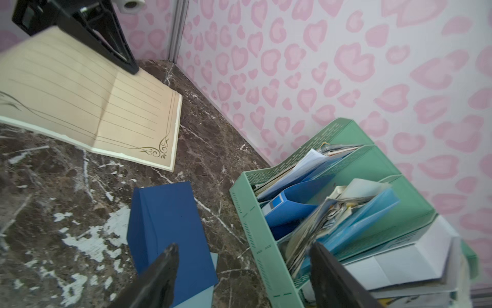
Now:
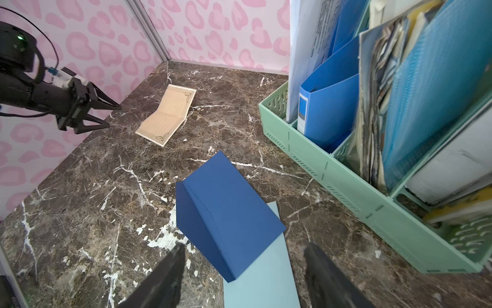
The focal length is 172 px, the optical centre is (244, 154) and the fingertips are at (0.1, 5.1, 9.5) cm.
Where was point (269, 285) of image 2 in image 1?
out of view
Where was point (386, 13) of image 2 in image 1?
[339, 196]
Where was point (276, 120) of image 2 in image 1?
[249, 192]
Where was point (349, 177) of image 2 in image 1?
[279, 263]
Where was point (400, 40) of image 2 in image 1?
[340, 213]
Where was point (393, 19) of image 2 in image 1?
[341, 201]
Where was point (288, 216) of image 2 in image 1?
[221, 272]
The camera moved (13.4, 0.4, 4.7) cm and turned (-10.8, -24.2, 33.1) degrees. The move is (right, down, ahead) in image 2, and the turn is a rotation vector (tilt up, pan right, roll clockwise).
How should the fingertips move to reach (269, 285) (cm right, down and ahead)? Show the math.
In image 1: out of view, so can't triangulate
Depth by eye ≈ 26.0 cm
Right of the camera ≈ 3.9 cm
Down from the camera ≈ 18.4 cm
Offset = (right, down, depth) - fingertips = (3.9, 18.4, 26.0) - (0.1, 5.1, 9.5) = (3.8, 13.3, 16.5) cm
Would closing now pinch that exact spot? no
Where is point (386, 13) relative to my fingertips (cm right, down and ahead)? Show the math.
In image 1: (339, 196)
Lens distortion: small
Without the rotation = (339, 196) rotated by (10.8, 24.2, -33.1) degrees = (472, 62)
Parallax in x = 472 - 386 = 86 px
Pixels from centre = 472 - 244 = 228 px
Depth = (focal length × move right - pixels from centre × move ahead) / parallax = (172 × 13.4 - 228 × 4.7) / 86 = (2304.8 - 1071.6) / 86 = 1233.2 / 86 = 14.3 cm
Right of the camera ≈ 11.9 cm
Down from the camera ≈ -10.9 cm
Offset = (right, down, depth) - fingertips = (11.9, -10.9, 14.3) - (0.1, 5.1, 9.5) = (11.8, -16.0, 4.8) cm
Would closing now pinch that exact spot? no
